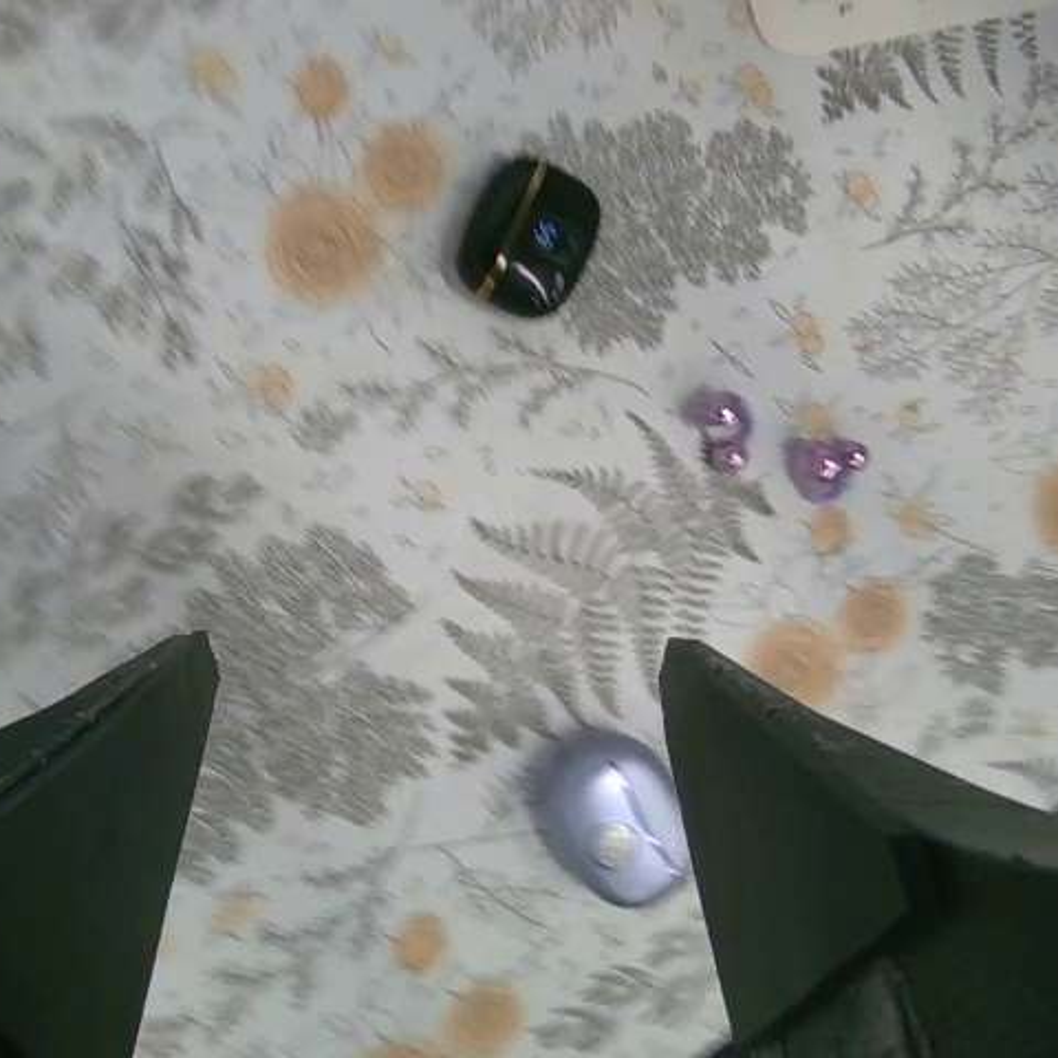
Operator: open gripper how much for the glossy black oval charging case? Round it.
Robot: About 4 centimetres, judging by the image.
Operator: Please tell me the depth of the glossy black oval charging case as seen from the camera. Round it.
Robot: Roughly 32 centimetres from the viewpoint.
